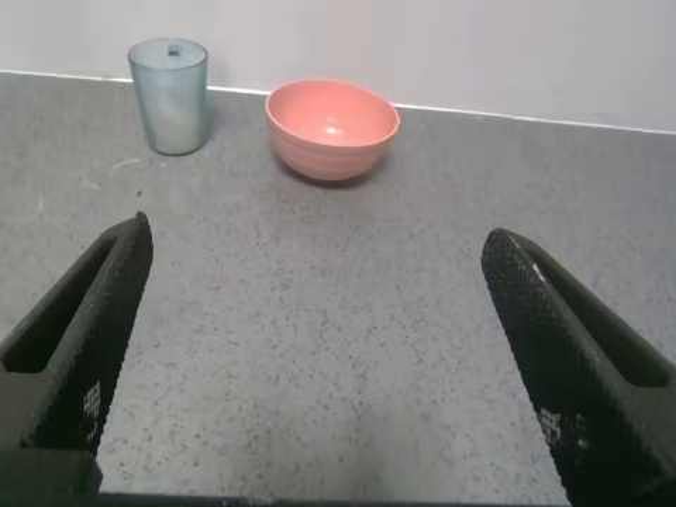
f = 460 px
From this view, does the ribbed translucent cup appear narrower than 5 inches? yes
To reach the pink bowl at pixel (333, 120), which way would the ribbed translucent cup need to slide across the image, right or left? right
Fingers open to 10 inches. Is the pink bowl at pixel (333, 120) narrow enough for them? yes
